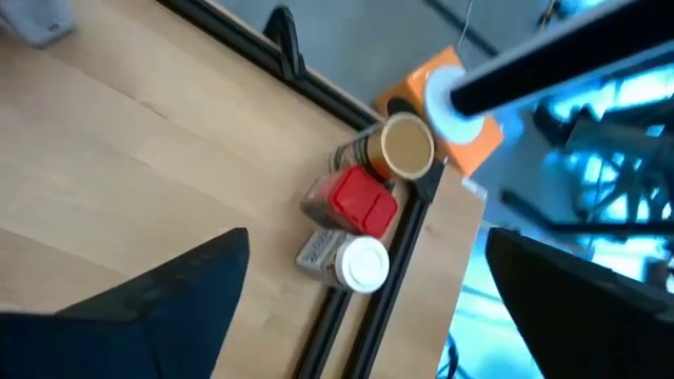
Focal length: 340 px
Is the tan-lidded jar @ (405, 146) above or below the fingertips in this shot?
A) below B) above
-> B) above
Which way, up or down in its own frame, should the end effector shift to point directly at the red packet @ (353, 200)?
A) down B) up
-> A) down
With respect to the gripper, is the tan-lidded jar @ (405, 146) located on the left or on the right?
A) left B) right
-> B) right
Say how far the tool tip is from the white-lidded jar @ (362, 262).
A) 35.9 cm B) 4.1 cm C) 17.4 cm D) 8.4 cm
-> C) 17.4 cm
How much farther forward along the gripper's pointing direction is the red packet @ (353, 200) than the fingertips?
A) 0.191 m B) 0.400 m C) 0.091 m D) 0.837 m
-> A) 0.191 m
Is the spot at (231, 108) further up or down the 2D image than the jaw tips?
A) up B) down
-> A) up
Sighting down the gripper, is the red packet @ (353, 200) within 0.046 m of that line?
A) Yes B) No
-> B) No
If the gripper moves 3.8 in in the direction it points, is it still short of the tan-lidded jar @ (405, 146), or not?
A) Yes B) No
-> A) Yes
